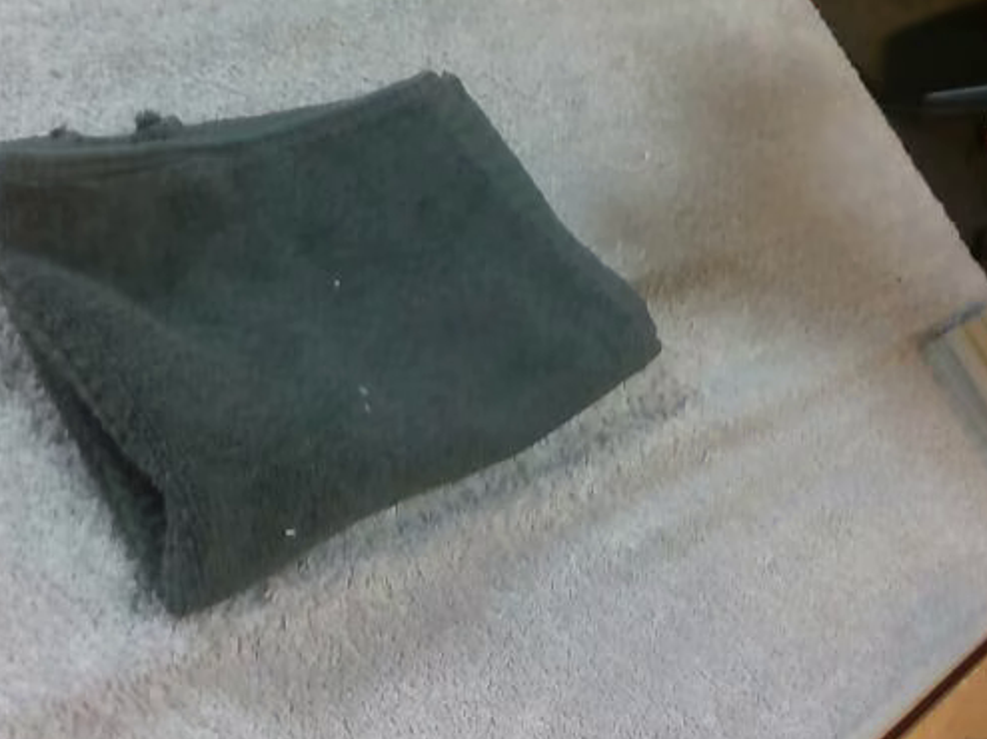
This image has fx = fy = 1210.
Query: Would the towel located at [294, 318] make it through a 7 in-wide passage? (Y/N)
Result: Y.
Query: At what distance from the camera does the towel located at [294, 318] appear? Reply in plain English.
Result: Maybe 14.7 in.
